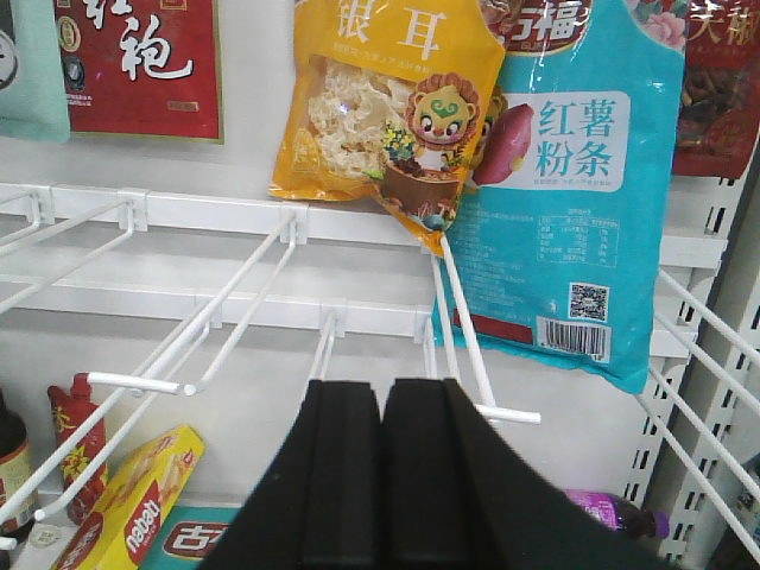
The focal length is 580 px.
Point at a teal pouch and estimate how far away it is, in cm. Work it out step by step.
Location: (569, 178)
Endpoints: (473, 174), (665, 197)
Apparent size = √((665 − 473)² + (197 − 174)²) = 193 px
True size ≈ 13.9 cm
Distance from the camera = focal length × true size ÷ apparent size = 580 × 13.9 ÷ 193 = 41.8 cm
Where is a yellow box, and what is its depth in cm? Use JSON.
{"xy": [132, 505], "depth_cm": 55.6}
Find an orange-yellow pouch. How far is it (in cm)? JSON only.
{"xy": [392, 107], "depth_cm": 45.1}
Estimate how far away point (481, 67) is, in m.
0.426
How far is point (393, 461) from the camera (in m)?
0.094
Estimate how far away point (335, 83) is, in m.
0.469
